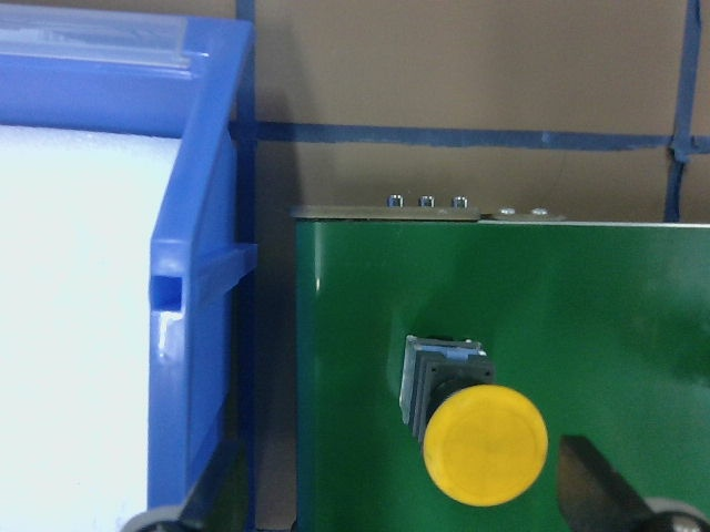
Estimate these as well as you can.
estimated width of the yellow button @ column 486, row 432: 0.039 metres
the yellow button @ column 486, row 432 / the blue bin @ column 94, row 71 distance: 0.204 metres
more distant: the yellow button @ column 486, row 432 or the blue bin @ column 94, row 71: The blue bin
